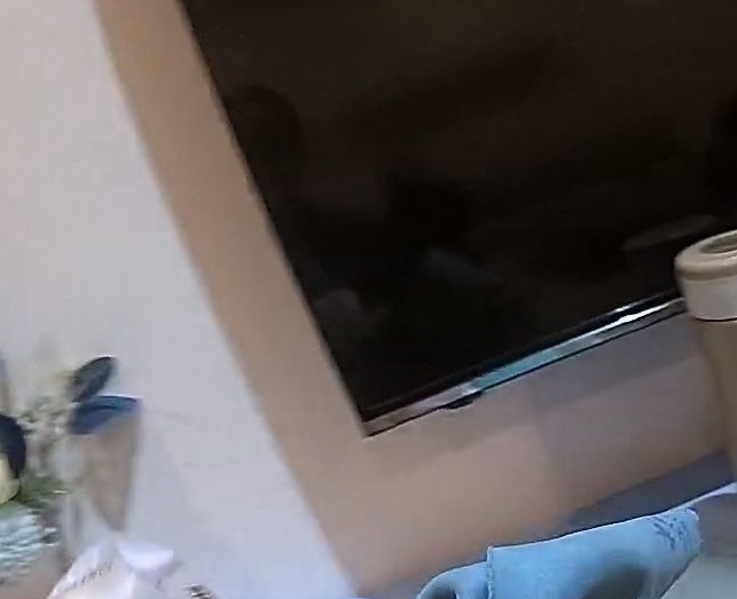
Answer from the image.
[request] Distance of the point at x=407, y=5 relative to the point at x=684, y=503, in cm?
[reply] Around 39.8 cm, point to point.
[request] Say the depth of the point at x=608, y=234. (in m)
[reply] Maybe 0.399 m.
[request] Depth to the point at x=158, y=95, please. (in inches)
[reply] Its depth is about 19.8 in.
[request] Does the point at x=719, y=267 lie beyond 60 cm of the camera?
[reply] no
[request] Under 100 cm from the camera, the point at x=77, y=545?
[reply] yes
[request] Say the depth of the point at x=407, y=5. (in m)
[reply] Somewhere near 0.389 m.
